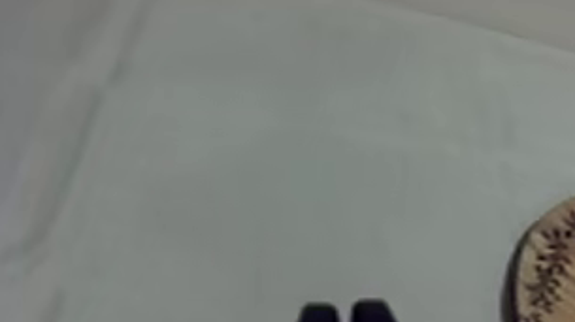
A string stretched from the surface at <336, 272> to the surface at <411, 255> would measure 5 cm.
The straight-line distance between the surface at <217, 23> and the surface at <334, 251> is 25 cm.
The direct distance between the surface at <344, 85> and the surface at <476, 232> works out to 16 cm.
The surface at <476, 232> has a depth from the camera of 44 cm.
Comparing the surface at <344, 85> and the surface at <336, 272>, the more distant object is the surface at <344, 85>.
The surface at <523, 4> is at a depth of 69 cm.
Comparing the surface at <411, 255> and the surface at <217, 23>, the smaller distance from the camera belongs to the surface at <411, 255>.
